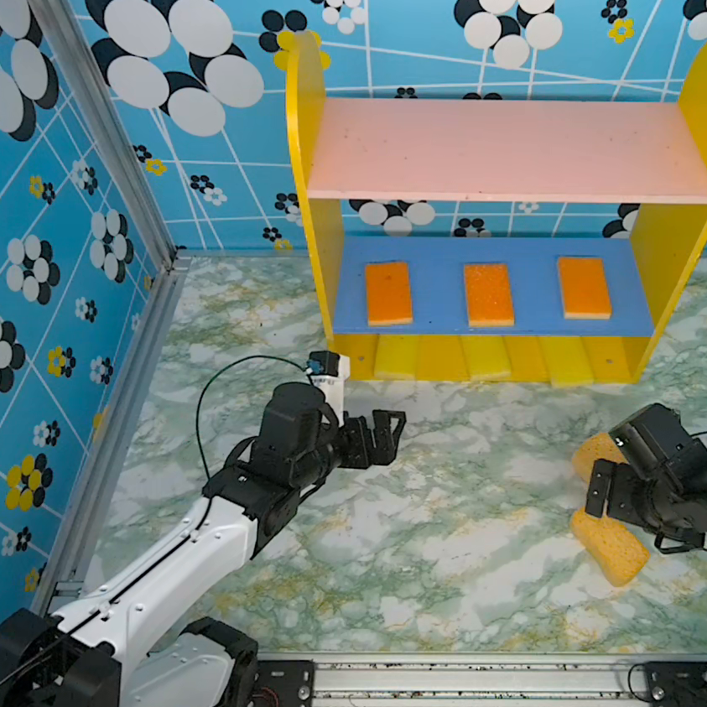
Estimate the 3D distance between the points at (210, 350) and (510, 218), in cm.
61.3
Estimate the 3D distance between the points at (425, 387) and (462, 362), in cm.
7.4
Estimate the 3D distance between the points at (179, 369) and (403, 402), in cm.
39.3
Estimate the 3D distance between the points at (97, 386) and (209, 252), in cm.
34.8
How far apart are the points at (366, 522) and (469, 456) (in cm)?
18.6
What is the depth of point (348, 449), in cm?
75.5
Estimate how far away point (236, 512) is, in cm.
58.3
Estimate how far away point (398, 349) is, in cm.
104.9
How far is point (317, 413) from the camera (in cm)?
66.1
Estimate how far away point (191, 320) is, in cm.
112.9
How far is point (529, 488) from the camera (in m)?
0.924
